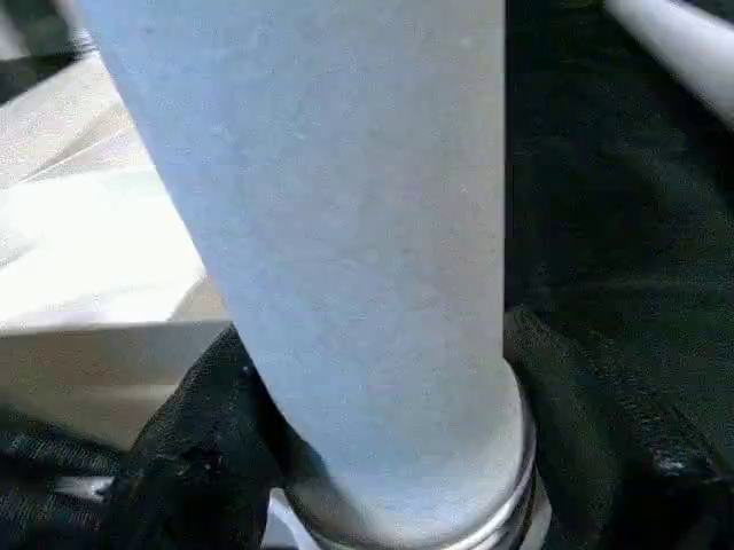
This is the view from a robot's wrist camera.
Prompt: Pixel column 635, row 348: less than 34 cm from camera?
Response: Yes.

